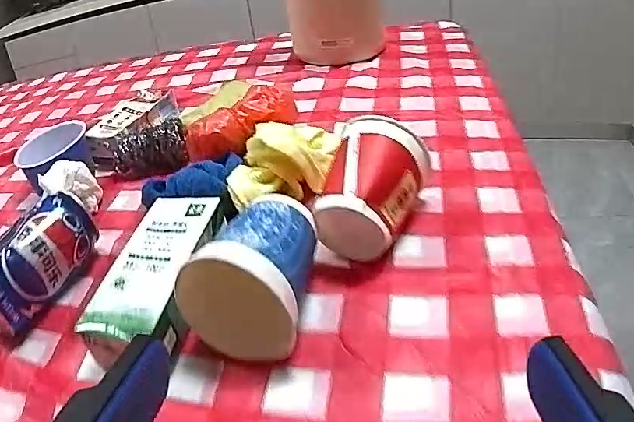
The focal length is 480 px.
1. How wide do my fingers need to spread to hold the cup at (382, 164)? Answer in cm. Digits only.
6.0
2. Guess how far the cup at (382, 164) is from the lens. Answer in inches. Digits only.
12.0
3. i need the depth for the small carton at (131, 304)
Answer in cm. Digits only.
24.8
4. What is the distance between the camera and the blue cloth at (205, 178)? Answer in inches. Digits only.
13.4
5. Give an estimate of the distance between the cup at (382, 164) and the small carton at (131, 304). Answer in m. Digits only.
0.176
